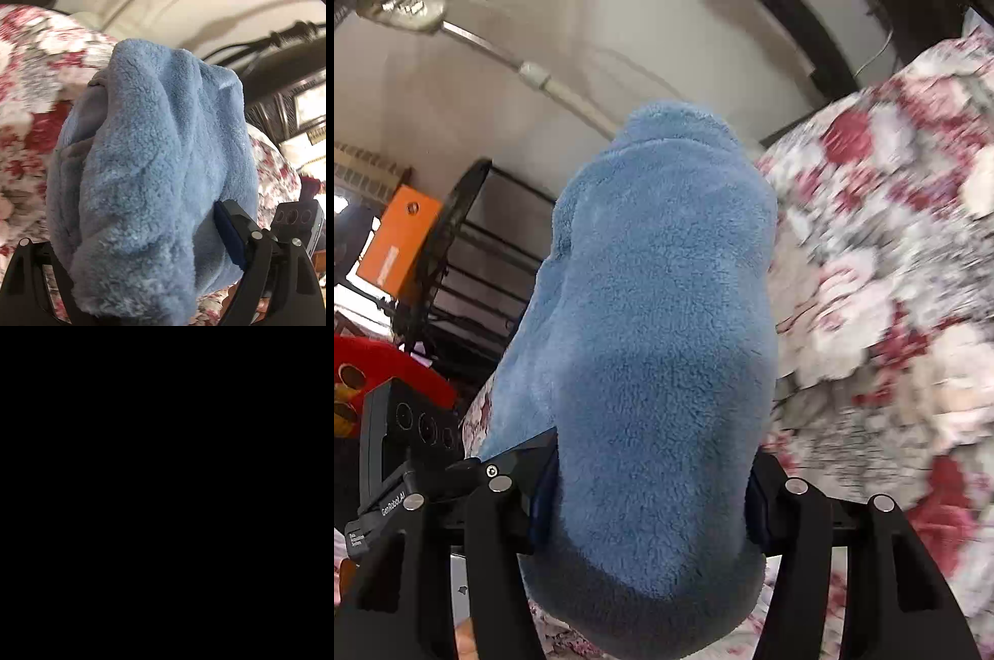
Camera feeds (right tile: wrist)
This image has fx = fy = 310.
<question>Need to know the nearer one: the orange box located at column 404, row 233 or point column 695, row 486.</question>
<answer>Point column 695, row 486.</answer>
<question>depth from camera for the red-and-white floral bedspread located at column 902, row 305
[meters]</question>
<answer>0.184 meters.</answer>
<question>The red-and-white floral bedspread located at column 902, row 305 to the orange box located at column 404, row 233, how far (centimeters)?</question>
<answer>88.0 centimeters.</answer>
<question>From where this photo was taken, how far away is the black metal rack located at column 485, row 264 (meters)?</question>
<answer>1.120 meters.</answer>
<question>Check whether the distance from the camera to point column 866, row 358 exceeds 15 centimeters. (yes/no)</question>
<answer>Yes.</answer>
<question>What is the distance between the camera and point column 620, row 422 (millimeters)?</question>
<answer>78 millimeters.</answer>
